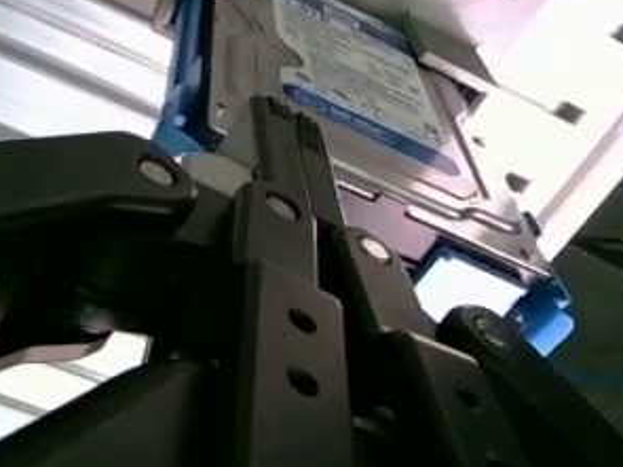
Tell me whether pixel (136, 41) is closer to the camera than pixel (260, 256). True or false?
false
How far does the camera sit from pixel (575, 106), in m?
0.377
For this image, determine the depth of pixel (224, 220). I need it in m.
0.121
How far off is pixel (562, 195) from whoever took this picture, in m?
0.403
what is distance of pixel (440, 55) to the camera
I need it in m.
0.310
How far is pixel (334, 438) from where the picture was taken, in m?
0.081
